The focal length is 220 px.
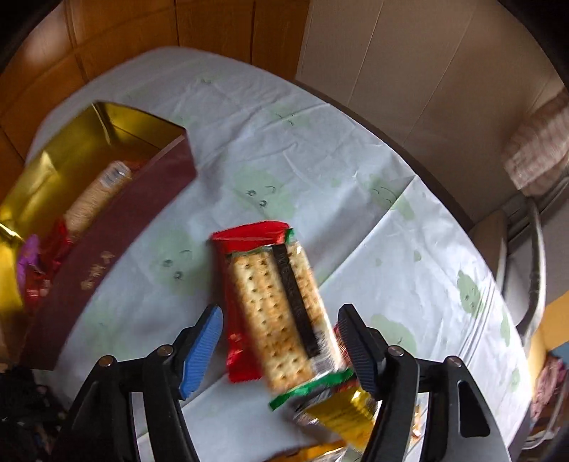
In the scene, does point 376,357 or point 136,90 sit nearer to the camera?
point 376,357

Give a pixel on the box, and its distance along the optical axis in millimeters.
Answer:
(117, 227), 133 millimeters

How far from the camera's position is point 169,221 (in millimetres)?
171

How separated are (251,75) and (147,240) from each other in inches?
12.92

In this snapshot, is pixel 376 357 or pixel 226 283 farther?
pixel 226 283

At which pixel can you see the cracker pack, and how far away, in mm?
(280, 312), 123 mm

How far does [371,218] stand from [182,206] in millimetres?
176

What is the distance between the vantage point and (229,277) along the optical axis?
133 millimetres

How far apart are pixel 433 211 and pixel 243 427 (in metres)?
0.29

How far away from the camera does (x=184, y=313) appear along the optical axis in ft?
0.48

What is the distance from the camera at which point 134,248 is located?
15.9 centimetres

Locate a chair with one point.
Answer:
(526, 256)

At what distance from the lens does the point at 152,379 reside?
0.180 ft

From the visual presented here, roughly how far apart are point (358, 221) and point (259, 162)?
112mm

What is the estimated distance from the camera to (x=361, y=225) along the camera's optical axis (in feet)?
0.63

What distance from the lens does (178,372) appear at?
0.210ft

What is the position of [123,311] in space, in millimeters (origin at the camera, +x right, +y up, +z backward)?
(-125, -51, -138)

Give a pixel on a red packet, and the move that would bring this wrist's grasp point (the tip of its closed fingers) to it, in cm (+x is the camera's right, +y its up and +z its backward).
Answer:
(236, 340), offset (-2.9, -2.4, -0.2)

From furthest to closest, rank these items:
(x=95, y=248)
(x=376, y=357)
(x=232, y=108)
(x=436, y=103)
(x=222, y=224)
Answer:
1. (x=436, y=103)
2. (x=232, y=108)
3. (x=222, y=224)
4. (x=95, y=248)
5. (x=376, y=357)

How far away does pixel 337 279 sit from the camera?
0.17 metres

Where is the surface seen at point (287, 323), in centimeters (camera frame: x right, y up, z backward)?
(0.4, -4.4, -12.1)

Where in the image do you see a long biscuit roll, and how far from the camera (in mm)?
(96, 192), 153 mm
